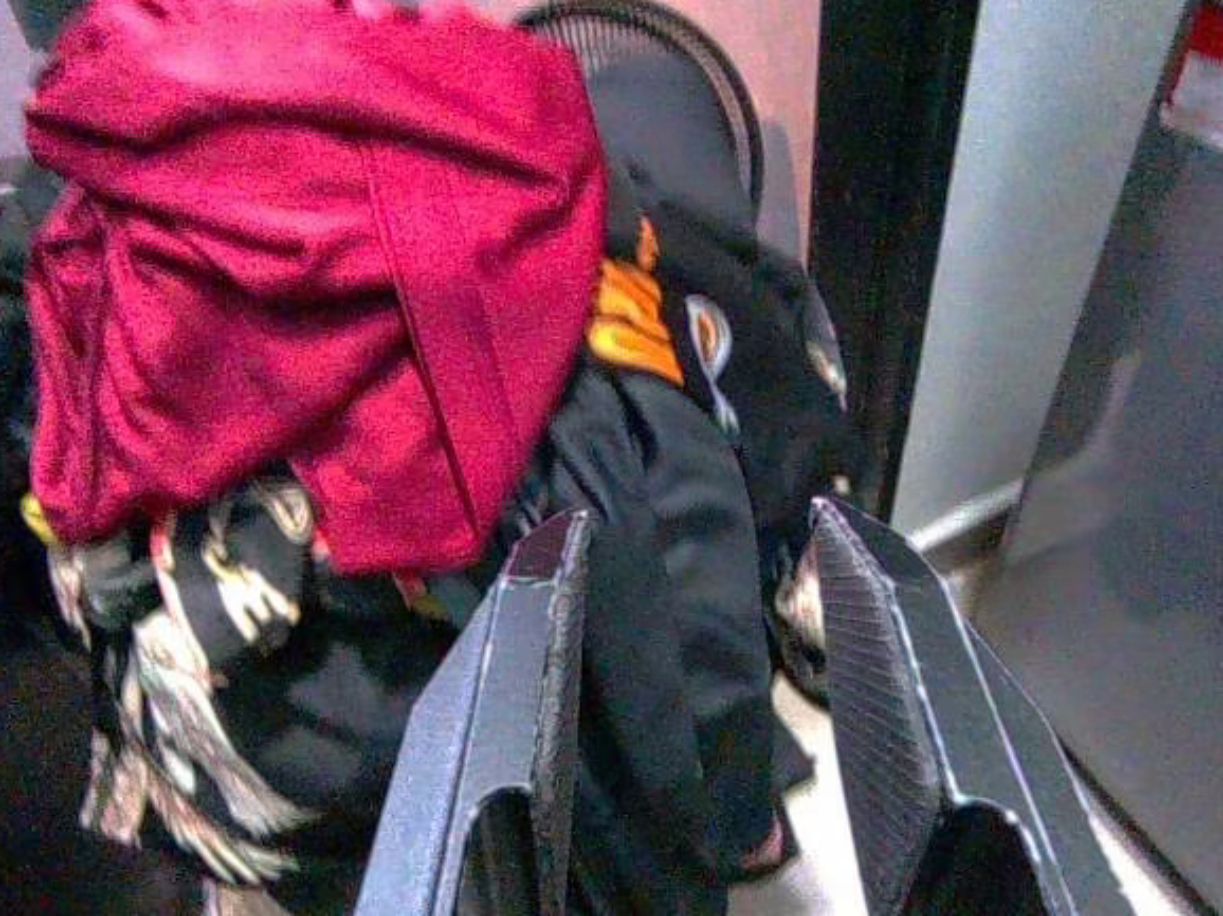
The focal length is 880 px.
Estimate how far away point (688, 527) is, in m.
0.342
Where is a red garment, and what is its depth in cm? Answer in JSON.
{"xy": [316, 257], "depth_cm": 28.2}
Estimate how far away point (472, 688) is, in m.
0.079
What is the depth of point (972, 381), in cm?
81.6
